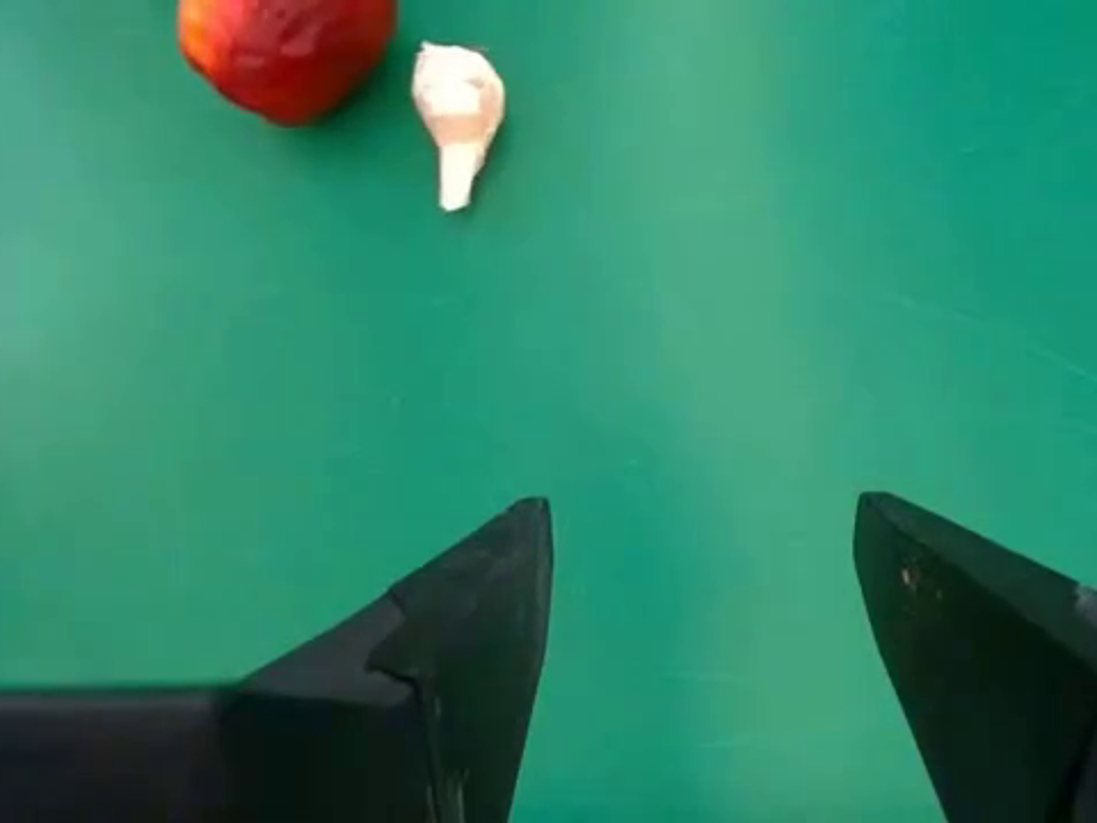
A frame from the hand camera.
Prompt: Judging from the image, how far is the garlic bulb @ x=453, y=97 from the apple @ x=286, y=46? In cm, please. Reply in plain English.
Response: Straight-line distance, the garlic bulb @ x=453, y=97 to the apple @ x=286, y=46: 6.8 centimetres.

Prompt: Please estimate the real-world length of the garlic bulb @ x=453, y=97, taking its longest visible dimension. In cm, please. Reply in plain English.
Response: The length of the garlic bulb @ x=453, y=97 is about 6.9 centimetres.

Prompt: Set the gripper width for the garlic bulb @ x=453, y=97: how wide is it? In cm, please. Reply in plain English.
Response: To grasp the garlic bulb @ x=453, y=97, the gripper must open about 3.2 centimetres.

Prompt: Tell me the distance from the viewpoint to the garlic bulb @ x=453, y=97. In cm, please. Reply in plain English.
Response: Relative to the camera, the garlic bulb @ x=453, y=97 sits at a depth of 31.6 centimetres.

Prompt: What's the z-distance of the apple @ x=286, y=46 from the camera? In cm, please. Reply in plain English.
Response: The distance from the camera to the apple @ x=286, y=46 is 29.5 centimetres.

